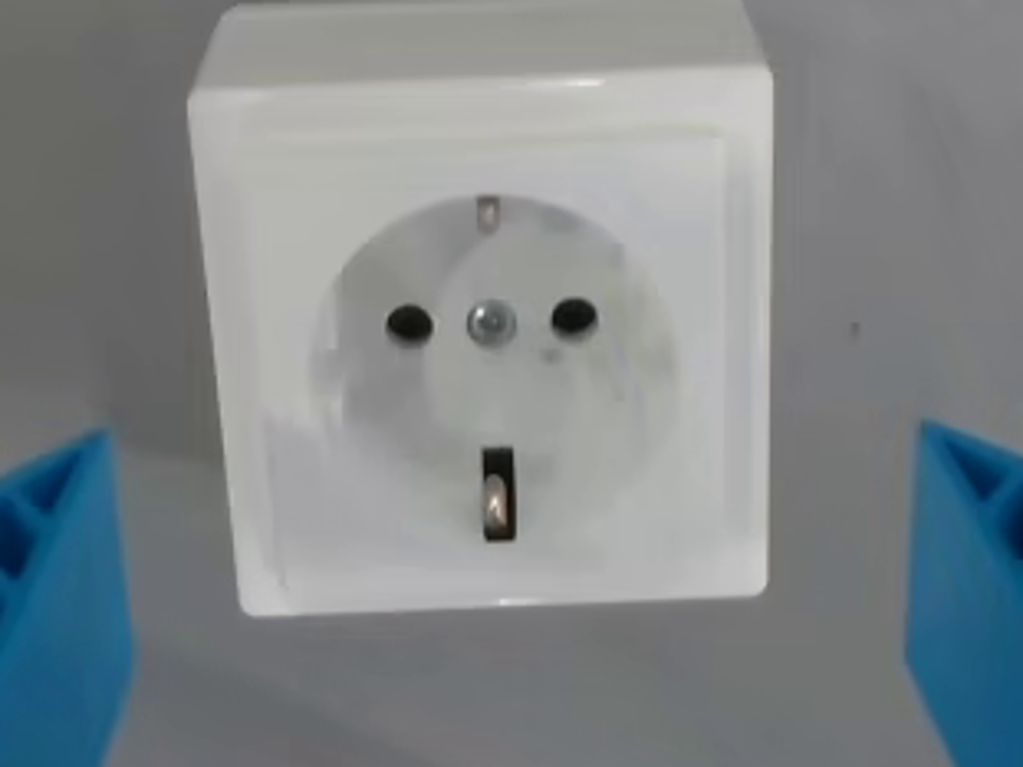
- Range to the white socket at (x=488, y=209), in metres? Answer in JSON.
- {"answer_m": 0.222}
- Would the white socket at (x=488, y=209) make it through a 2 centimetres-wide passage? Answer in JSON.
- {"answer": false}
